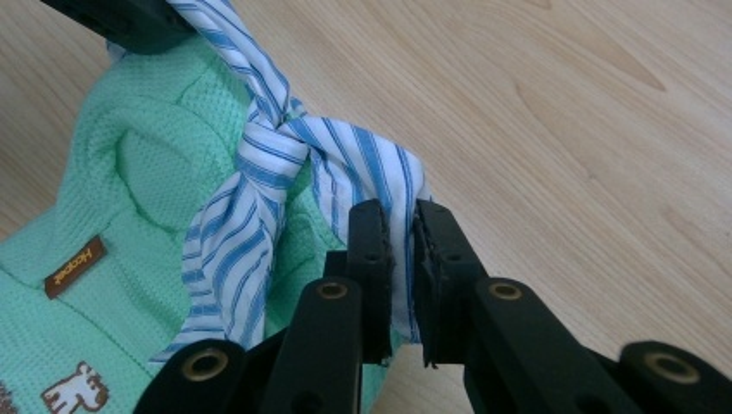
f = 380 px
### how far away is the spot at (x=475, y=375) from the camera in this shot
7.0 centimeters.

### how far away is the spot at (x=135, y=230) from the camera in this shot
14.7 centimeters.

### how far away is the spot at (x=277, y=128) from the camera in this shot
9.4 centimeters.

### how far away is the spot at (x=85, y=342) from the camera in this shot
14.6 centimeters.

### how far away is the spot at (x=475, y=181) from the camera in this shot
17.6 centimeters.

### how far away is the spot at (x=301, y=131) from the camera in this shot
9.3 centimeters.

